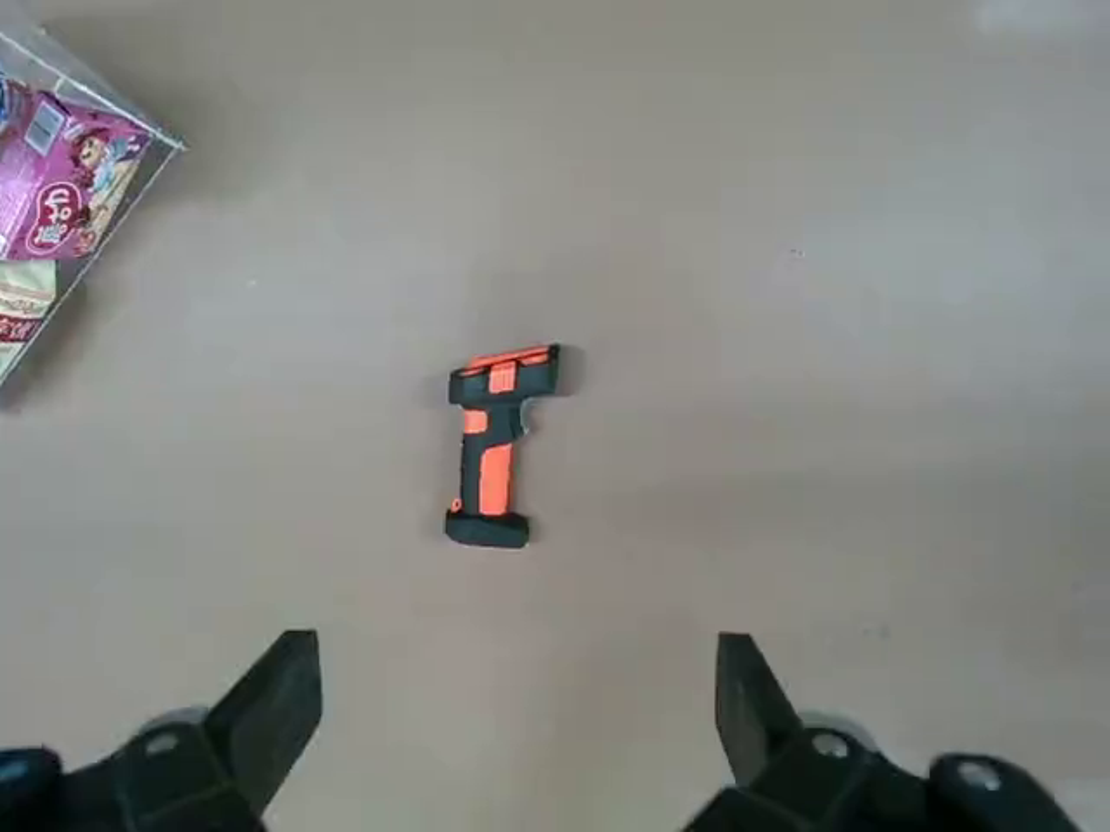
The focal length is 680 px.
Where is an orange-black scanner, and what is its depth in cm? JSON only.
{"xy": [495, 444], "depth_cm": 62.0}
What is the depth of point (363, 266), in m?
0.633
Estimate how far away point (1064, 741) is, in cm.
69.0
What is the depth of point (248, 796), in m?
0.111
